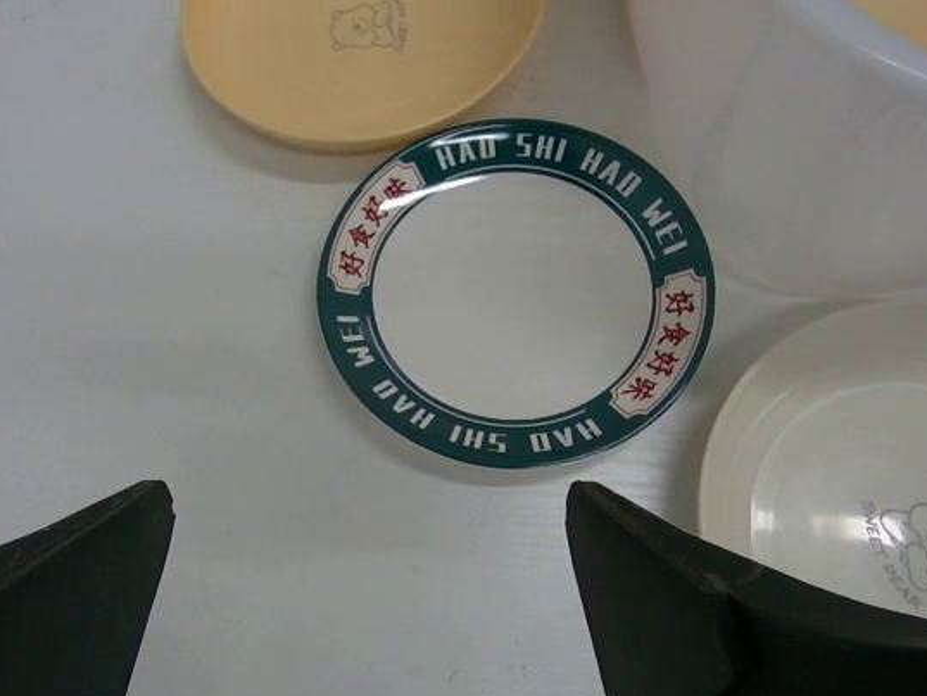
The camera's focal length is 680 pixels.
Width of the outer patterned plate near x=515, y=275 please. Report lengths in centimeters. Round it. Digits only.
18
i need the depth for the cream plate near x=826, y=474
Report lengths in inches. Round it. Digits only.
11
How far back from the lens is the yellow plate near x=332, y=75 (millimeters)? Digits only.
374
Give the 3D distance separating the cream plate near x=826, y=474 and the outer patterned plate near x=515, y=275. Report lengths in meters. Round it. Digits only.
0.16
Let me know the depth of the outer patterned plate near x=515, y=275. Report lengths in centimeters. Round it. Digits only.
33
